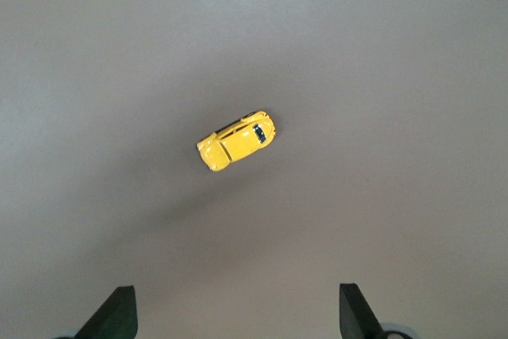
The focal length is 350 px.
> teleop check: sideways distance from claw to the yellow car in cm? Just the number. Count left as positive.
3
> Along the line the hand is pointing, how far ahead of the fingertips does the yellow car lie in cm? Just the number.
29
